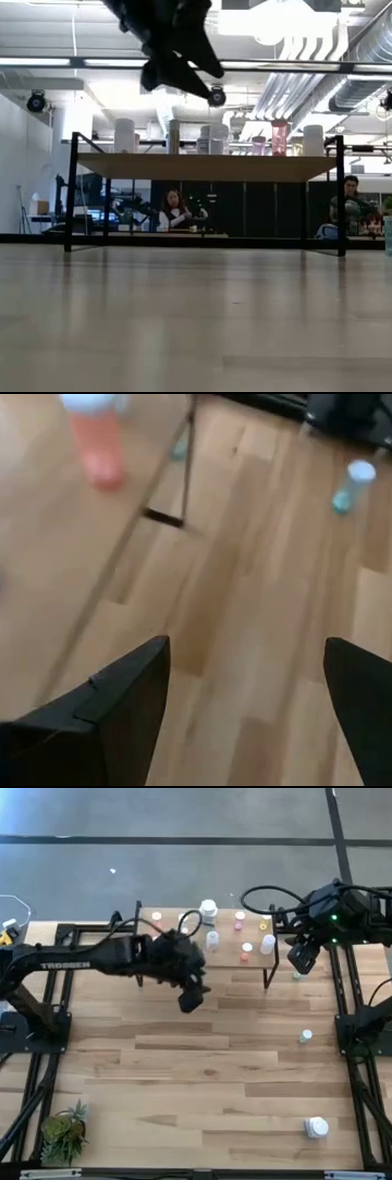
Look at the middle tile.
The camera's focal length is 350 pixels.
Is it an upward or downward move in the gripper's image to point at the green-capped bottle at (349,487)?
Up
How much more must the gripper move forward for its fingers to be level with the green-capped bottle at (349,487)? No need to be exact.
32 centimetres
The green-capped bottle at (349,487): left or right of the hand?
Right
